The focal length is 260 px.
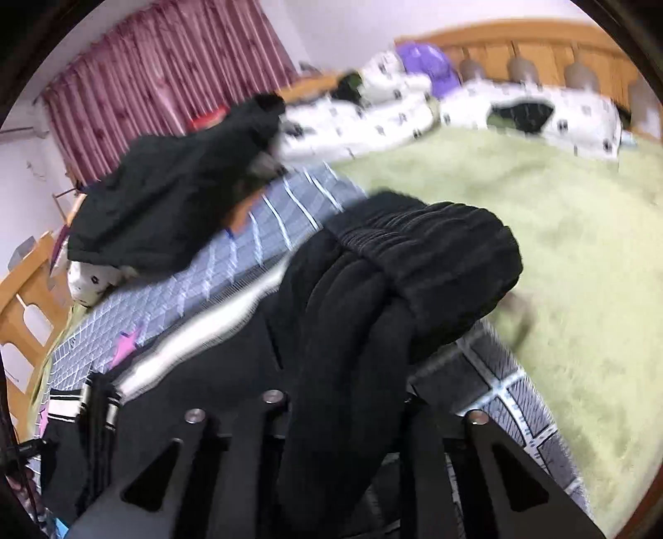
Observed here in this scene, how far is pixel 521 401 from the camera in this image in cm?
9.3

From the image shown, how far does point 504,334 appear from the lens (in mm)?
131

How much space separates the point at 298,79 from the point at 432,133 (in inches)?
70.62

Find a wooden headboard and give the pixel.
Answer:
[538,45]

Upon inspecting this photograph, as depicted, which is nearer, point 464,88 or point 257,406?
point 257,406

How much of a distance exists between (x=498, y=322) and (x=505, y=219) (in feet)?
0.430

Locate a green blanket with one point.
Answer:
(559,248)

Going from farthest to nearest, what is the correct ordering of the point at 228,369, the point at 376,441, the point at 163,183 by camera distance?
the point at 163,183
the point at 228,369
the point at 376,441

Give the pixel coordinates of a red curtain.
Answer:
[165, 70]

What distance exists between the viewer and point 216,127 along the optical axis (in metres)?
0.407

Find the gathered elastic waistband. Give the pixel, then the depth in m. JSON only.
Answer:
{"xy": [419, 248], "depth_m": 0.093}

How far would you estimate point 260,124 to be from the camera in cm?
46.3

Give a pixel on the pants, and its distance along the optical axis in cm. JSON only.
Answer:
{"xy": [340, 331], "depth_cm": 8.5}

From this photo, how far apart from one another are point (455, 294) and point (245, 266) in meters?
0.284

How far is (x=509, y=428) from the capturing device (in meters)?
0.086

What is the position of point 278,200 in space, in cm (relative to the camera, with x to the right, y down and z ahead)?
(-9.4, -13.4, 39.6)

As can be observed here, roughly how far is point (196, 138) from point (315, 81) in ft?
2.389

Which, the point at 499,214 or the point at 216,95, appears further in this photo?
the point at 216,95

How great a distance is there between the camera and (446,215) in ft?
0.337

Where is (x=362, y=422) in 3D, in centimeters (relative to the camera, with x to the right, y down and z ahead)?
(0.8, 4.4, 7.2)

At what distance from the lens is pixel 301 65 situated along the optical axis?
1.574m

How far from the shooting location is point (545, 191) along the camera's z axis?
21.9cm
